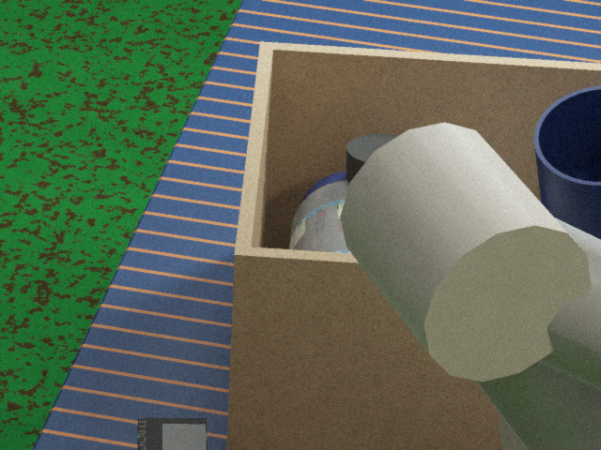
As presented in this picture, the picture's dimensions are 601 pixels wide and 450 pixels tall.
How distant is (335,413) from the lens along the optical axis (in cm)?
165.8

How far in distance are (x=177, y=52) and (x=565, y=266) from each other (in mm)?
2233

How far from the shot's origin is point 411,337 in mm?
1622

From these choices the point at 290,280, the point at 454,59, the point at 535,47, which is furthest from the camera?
the point at 535,47

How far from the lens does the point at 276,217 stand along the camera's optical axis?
1879 mm

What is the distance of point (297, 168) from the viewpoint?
6.085ft

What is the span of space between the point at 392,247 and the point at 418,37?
86.2 centimetres

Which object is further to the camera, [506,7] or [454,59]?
[506,7]

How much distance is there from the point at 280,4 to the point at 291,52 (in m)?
0.405

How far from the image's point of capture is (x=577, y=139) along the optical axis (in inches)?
68.71

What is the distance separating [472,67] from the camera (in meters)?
1.802

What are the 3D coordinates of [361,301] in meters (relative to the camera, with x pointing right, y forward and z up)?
(0.037, 1.609, -0.047)

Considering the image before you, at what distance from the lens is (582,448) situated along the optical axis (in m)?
1.418

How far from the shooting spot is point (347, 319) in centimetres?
161.7

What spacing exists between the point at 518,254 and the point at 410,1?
0.942 m

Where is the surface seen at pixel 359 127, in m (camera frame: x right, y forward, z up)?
(0.041, 1.834, 0.068)

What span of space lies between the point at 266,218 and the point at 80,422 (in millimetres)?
239

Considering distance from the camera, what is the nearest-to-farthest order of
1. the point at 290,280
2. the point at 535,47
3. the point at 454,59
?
1. the point at 290,280
2. the point at 454,59
3. the point at 535,47

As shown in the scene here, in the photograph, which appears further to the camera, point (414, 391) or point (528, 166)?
point (528, 166)

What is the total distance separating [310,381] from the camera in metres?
1.645

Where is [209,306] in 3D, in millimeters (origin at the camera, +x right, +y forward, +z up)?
(-64, 1839, -57)

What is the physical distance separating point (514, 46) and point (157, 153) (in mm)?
1196

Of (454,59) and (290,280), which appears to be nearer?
(290,280)
